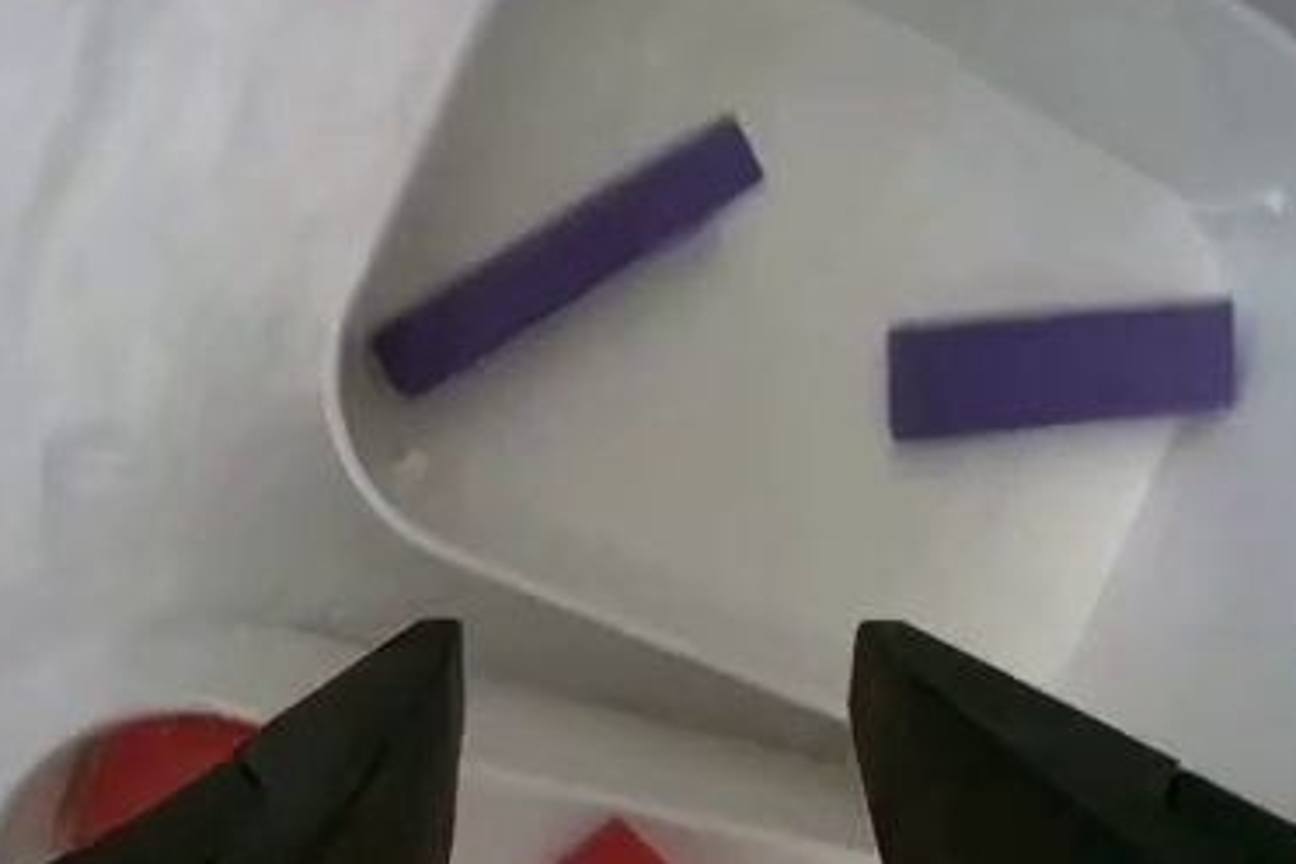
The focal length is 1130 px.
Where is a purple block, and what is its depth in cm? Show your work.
Location: (677, 189)
Edges: (386, 369), (748, 147)
Span in the image = √((748 − 386)² + (369 − 147)²) = 425 px
Actual span ≈ 7.6 cm
Distance = focal length × actual span ÷ span in the image = 1130 × 7.6 ÷ 425 = 20.2 cm
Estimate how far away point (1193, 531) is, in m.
0.238
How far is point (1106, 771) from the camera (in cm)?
7.2
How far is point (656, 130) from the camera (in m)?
0.225
